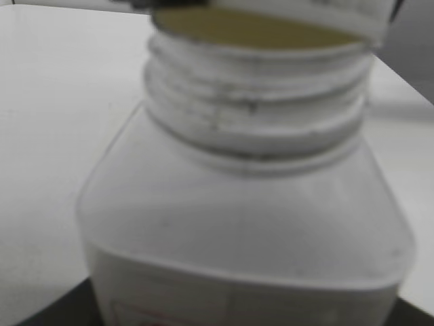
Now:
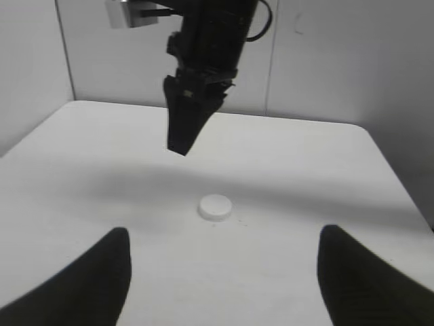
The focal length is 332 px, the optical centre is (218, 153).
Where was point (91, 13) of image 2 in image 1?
out of view
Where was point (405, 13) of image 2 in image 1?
out of view
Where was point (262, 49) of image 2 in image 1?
out of view
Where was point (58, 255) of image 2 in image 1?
out of view
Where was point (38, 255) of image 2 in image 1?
out of view
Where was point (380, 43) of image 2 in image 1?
out of view
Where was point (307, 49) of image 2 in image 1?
out of view
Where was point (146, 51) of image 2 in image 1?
out of view
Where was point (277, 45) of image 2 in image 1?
out of view
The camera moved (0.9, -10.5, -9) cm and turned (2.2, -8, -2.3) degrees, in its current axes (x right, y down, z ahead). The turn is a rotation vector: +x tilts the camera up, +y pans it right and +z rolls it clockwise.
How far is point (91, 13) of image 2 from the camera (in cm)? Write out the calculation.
In image 1: out of view, so can't triangulate
Depth by eye ~ 64.2 cm
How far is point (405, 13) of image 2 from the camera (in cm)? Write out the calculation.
In image 1: out of view, so can't triangulate
Depth by eye ~ 60.6 cm
